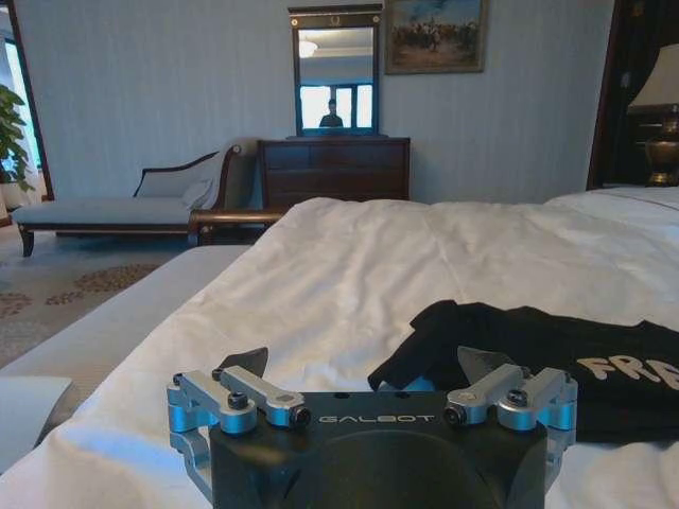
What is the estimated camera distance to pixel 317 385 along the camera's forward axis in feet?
1.553

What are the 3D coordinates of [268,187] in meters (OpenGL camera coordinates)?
(-0.572, 0.574, -3.316)

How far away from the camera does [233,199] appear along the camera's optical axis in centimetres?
324.6

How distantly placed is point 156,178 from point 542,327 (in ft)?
12.443

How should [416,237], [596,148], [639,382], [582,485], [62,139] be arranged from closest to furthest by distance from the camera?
[582,485] < [639,382] < [416,237] < [596,148] < [62,139]

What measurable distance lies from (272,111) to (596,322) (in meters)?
3.421

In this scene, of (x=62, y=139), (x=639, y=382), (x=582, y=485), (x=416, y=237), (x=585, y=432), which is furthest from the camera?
(x=62, y=139)

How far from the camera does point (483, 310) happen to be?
19.02 inches

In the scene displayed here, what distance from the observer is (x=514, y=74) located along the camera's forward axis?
3.410 m

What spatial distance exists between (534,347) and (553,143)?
141.90 inches

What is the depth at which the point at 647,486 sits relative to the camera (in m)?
0.344

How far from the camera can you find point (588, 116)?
11.332 feet

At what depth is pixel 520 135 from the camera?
3536 millimetres

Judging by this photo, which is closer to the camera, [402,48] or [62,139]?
[402,48]

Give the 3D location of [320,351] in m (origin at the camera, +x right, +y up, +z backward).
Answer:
(-0.026, -0.119, -0.544)

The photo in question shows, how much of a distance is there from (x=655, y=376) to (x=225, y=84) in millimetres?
3757

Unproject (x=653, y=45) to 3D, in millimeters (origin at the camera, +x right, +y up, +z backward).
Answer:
(2282, 1573, -3048)

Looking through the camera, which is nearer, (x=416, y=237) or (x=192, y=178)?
(x=416, y=237)

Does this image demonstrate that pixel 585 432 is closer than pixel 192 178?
Yes

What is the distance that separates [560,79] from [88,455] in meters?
3.997

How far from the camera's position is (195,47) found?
137.58 inches

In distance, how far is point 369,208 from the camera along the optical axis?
5.113ft

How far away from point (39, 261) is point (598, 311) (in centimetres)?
368.2
